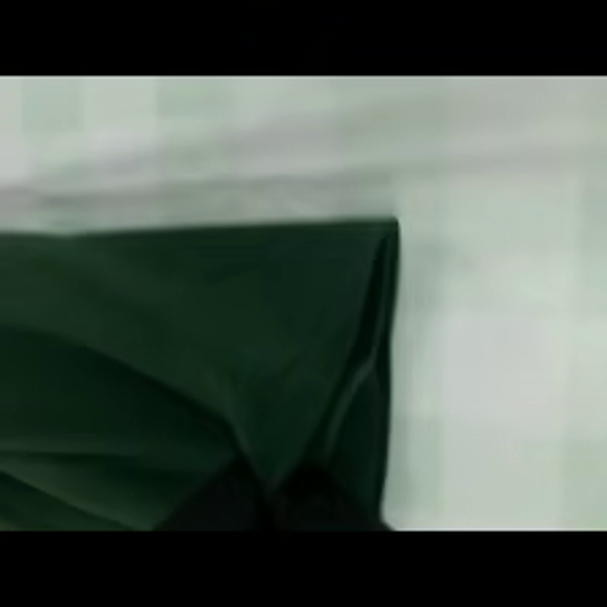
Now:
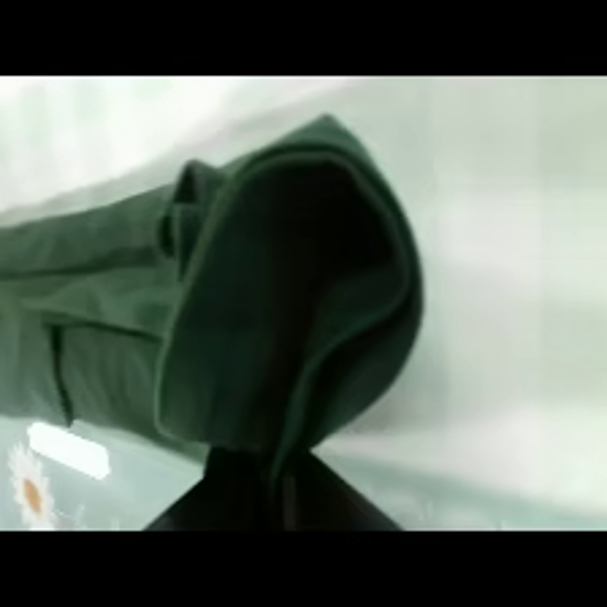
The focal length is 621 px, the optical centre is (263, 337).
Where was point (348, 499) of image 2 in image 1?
on the gripper
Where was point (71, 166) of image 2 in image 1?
out of view
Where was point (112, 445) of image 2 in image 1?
out of view
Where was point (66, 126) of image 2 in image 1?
out of view
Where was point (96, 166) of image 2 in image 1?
out of view
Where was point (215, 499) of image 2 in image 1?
on the gripper
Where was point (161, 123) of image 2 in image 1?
out of view
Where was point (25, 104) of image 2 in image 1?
out of view
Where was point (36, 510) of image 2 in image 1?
out of view
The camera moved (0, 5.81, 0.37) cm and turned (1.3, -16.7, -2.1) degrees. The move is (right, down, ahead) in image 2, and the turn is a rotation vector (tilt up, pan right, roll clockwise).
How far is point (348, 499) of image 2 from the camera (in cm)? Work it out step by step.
Same point in image 1: it moves with the camera, so can't triangulate
Depth ~ 14.8 cm
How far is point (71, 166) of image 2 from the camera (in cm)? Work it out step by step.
Same point in image 1: out of view, so can't triangulate
Depth ~ 45.6 cm
